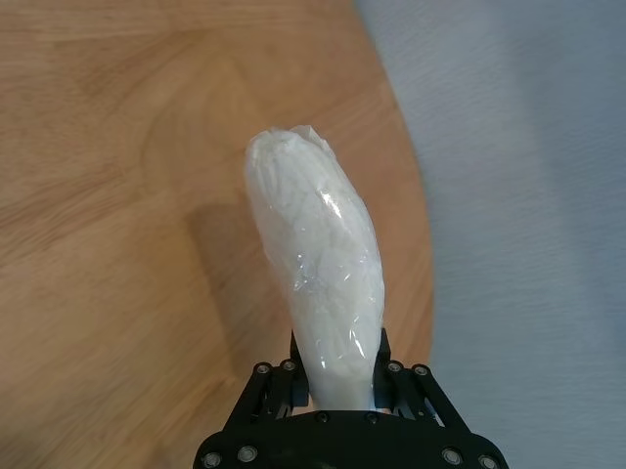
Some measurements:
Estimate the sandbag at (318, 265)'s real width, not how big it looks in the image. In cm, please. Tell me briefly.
Measured across, the sandbag at (318, 265) comes to 3.8 centimetres.

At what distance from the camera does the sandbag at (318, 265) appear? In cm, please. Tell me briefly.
The range from the camera to the sandbag at (318, 265) is 13.3 centimetres.

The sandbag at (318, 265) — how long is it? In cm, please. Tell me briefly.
Tip to tip, the sandbag at (318, 265) measures about 10.3 centimetres.

